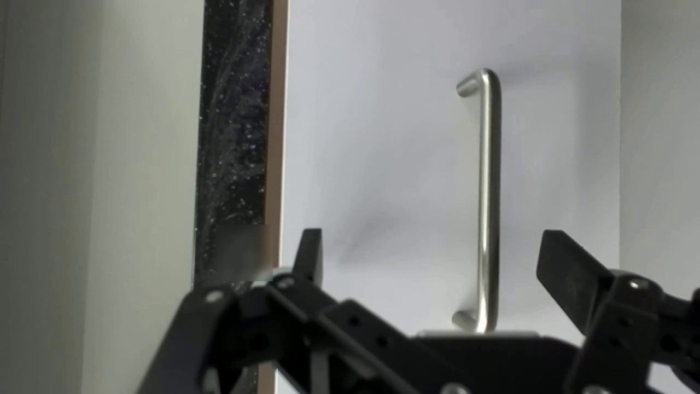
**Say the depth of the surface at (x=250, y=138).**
234 mm.

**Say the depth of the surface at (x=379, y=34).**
181 mm.

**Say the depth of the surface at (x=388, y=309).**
175 mm.

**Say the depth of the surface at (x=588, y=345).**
83 mm.

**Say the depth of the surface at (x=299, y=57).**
174 mm.

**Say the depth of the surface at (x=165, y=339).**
92 mm.

